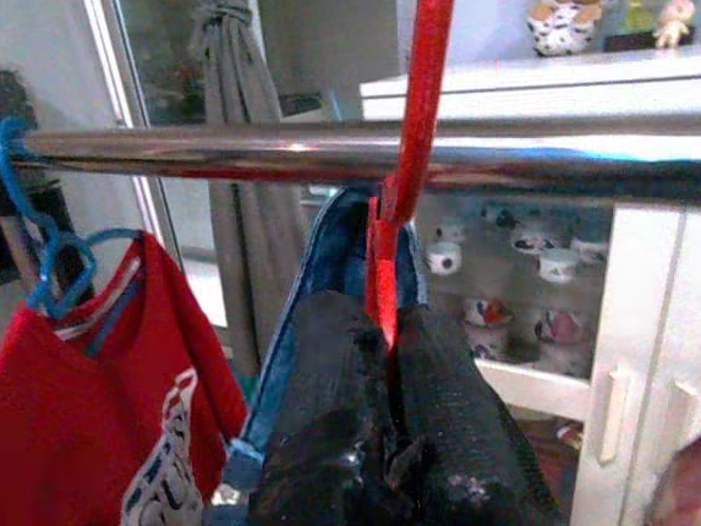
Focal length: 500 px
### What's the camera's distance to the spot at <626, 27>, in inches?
28.6 in

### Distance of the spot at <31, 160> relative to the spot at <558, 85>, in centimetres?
50.0 cm

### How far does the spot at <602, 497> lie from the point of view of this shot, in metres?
0.684 m

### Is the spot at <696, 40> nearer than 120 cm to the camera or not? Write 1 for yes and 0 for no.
1

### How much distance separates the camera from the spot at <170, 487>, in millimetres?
399 mm

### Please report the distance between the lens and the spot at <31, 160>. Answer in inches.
10.3 in

